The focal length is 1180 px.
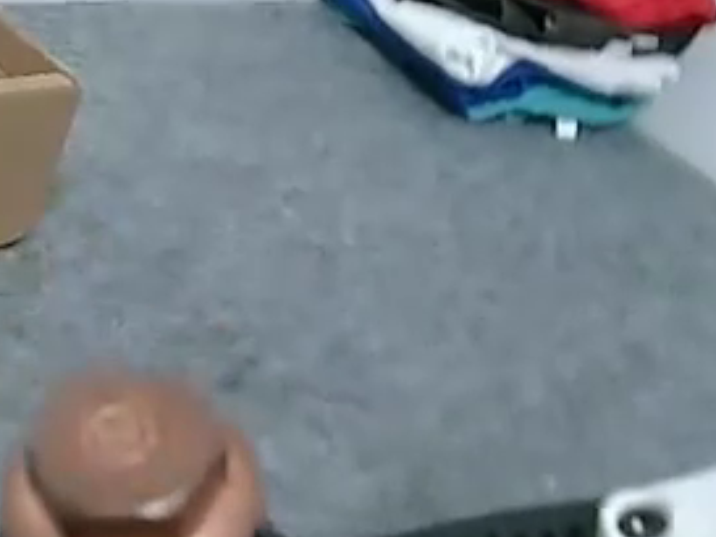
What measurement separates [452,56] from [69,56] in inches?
8.49

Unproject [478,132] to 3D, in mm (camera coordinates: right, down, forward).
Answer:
(65, -74, 666)

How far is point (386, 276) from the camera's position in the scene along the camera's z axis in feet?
1.65

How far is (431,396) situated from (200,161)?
0.507ft

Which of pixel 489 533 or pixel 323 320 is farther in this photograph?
pixel 323 320

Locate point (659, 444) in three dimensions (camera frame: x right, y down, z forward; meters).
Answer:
(0.118, 0.070, 0.484)

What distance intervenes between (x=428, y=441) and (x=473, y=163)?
23.8 cm

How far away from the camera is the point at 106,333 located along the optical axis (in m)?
0.40

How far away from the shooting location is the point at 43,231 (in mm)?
430

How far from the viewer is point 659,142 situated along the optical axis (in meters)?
0.75

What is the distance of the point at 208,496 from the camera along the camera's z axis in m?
0.10

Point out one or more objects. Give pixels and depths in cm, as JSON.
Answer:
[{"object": "bolt", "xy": [132, 475], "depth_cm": 9.4}]

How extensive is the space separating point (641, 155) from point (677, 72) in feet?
0.17

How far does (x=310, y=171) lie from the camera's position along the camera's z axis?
1.812 ft

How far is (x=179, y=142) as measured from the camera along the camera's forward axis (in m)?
0.53

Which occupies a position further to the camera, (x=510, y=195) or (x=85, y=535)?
(x=510, y=195)

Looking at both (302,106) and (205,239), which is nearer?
(205,239)

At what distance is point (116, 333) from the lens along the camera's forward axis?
40.2 centimetres
